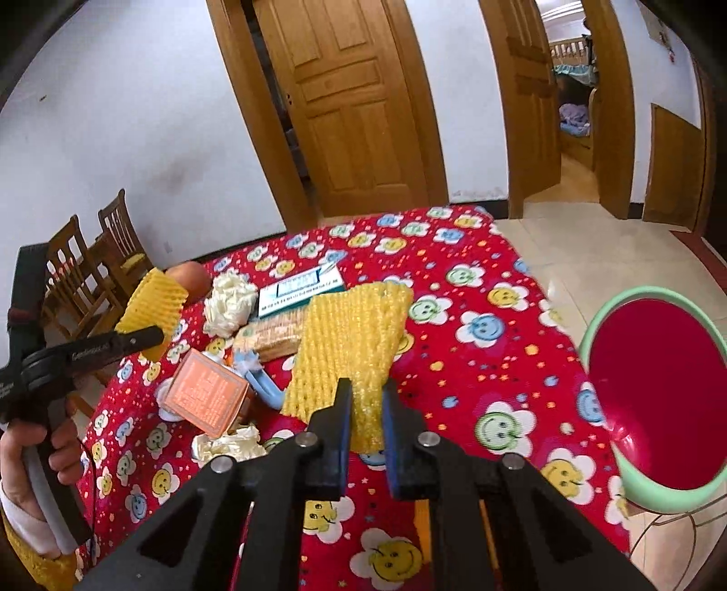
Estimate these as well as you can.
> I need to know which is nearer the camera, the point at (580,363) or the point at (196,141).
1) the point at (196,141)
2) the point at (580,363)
2)
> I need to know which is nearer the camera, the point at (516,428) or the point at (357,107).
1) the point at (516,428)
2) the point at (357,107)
1)
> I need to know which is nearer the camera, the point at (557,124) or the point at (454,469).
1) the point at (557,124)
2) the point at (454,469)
2)
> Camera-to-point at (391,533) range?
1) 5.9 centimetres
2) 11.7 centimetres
2)
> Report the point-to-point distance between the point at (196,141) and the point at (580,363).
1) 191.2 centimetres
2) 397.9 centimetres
1)
